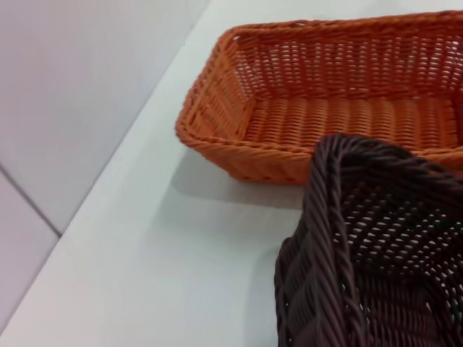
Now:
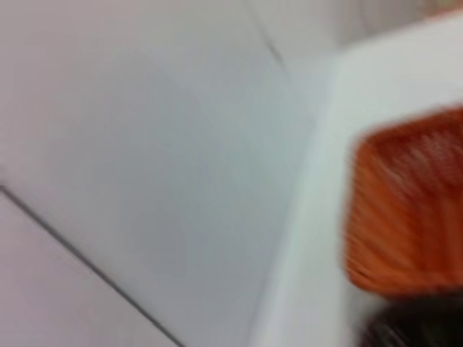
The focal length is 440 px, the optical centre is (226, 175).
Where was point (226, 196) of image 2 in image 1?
[103, 81]
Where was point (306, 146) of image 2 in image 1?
[189, 57]
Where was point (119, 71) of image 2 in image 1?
out of view
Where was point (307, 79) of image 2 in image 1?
out of view
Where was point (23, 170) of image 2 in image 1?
out of view
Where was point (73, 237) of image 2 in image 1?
out of view
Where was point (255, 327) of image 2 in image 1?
[115, 205]
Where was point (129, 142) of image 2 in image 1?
out of view
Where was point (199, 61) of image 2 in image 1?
out of view
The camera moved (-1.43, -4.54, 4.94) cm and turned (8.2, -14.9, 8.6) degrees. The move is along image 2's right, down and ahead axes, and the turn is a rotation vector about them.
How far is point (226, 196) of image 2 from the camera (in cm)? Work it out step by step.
In image 1: (103, 81)
Lens distortion: small
Corrected for the turn = (103, 81) rotated by (-8.2, 14.9, -8.6) degrees = (214, 158)
Shift in y = 158 - 196 = -38 px
Pixels from centre = 158 - 175 = -17 px
Depth = (focal length · move down - pixels from centre · move ahead) / shift = (440 · (-4.54) - (-17) · 4.94) / (-38) = (-1997.6 - (-83.98)) / (-38) = -1913.62 / (-38) = 50.4 cm
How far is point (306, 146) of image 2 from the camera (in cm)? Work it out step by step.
In image 1: (189, 57)
Lens distortion: small
Corrected for the turn = (189, 57) rotated by (-8.2, 14.9, -8.6) degrees = (291, 120)
Shift in y = 120 - 146 = -26 px
Pixels from centre = 120 - 175 = -55 px
Depth = (focal length · move down - pixels from centre · move ahead) / shift = (440 · (-4.54) - (-55) · 4.94) / (-26) = (-1997.6 - (-271.7)) / (-26) = -1725.9 / (-26) = 66.4 cm
